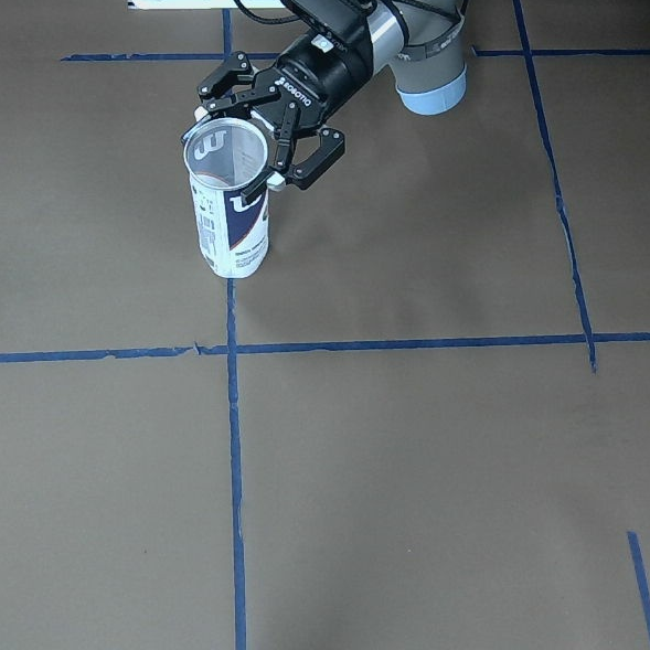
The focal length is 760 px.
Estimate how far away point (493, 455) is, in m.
0.800
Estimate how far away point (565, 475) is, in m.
0.792
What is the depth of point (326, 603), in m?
0.735
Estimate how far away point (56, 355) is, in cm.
82.3
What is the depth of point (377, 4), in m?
0.704
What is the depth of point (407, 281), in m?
0.876
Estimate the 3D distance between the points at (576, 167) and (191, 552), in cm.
64.4
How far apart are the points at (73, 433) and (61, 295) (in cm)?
15.6
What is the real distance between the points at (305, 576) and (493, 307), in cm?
35.8
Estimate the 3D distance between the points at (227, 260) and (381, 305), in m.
0.180
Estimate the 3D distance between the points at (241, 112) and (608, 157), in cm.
51.3
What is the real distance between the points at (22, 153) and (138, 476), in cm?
41.2
